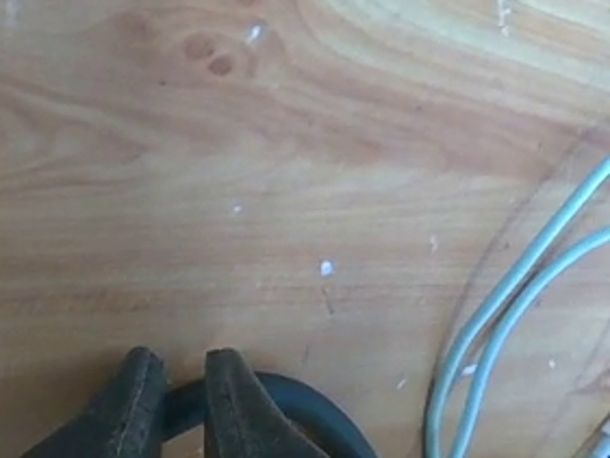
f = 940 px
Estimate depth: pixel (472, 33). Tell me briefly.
The depth of pixel (472, 33) is 17.1 centimetres.
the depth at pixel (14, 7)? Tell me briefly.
The distance between the lens and pixel (14, 7) is 10.8 centimetres.
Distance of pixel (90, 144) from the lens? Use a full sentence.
From the viewpoint of this photo, pixel (90, 144) is 12.4 centimetres away.
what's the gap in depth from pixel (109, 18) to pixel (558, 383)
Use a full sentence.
Seen from the camera, pixel (558, 383) lies further off than pixel (109, 18) by about 14.6 centimetres.
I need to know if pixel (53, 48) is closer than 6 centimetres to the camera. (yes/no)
no
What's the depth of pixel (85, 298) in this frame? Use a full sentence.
The distance from the camera to pixel (85, 298) comes out to 13.6 centimetres.
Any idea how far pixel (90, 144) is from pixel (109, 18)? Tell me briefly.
The distance of pixel (90, 144) from pixel (109, 18) is about 1.7 centimetres.
